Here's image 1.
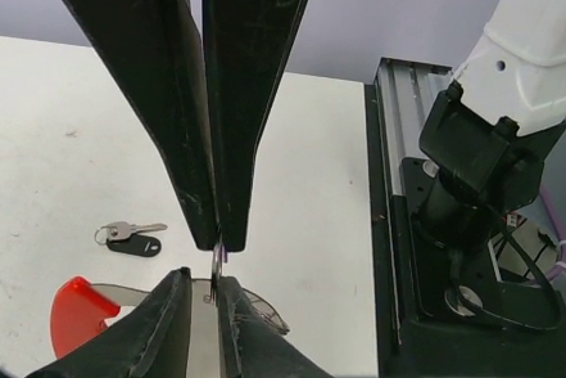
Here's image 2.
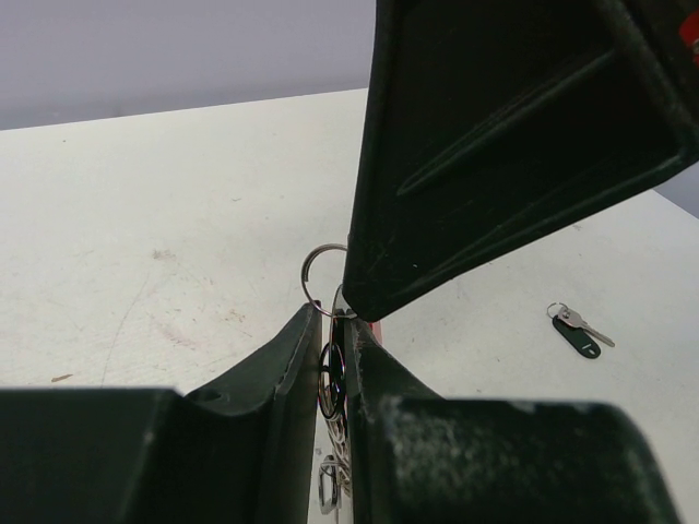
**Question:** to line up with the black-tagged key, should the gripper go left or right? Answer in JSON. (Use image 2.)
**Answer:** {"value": "right"}

